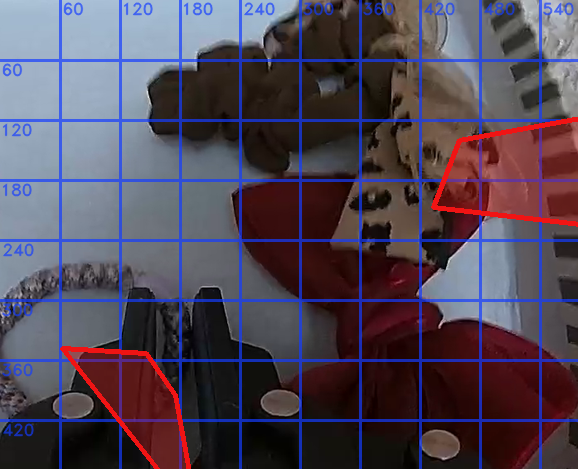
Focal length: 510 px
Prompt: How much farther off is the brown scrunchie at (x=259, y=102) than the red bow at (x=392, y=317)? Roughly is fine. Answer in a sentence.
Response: How much farther the brown scrunchie at (x=259, y=102) is than the red bow at (x=392, y=317) from the camera: 3 cm.

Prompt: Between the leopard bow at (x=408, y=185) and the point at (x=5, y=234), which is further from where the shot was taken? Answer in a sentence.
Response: Measured from the camera, the farther of the point at (x=5, y=234) and the leopard bow at (x=408, y=185) is the point at (x=5, y=234).

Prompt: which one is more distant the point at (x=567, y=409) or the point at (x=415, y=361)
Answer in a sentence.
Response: Comparing how far the point at (x=567, y=409) and the point at (x=415, y=361) are from the camera, the farther is the point at (x=415, y=361).

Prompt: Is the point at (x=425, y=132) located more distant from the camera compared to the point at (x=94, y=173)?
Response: no

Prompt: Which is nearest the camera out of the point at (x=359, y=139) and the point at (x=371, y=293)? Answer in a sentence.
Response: When the point at (x=359, y=139) and the point at (x=371, y=293) are compared by distance to the camera, the closer is the point at (x=371, y=293).

